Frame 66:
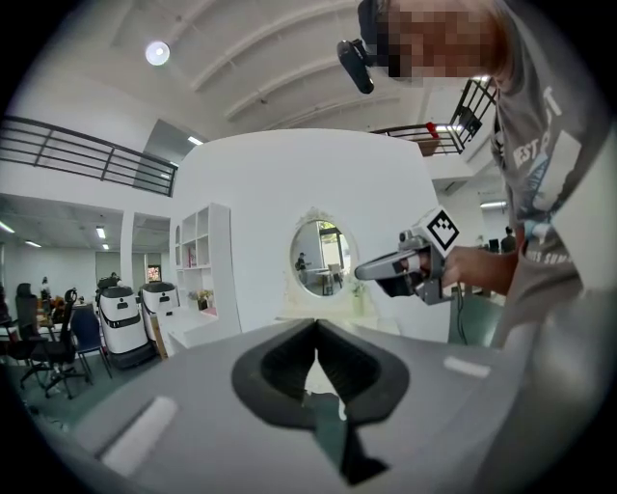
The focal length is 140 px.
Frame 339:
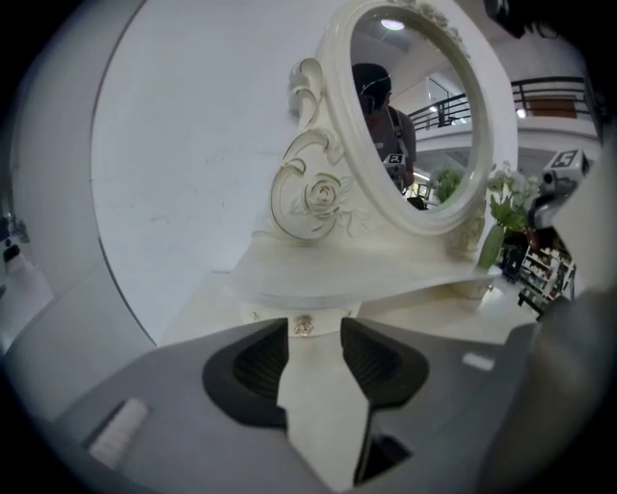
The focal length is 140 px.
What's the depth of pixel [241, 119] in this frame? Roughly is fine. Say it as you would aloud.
one hundred ninety millimetres
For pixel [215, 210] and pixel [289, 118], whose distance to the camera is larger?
pixel [215, 210]
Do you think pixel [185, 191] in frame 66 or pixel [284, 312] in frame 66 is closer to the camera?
pixel [284, 312] in frame 66
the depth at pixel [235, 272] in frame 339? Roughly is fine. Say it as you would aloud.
one hundred eighty-five millimetres
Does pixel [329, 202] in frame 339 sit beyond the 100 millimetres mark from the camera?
yes
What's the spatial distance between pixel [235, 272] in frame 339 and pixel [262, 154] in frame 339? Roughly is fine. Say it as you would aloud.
two hundred six millimetres
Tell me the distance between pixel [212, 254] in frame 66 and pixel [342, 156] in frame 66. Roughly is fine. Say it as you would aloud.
one thousand four hundred seventy-seven millimetres
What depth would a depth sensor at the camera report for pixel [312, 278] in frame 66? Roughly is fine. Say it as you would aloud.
one thousand one hundred twenty-seven millimetres
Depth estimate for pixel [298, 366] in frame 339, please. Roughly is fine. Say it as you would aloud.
one hundred fifty-seven millimetres
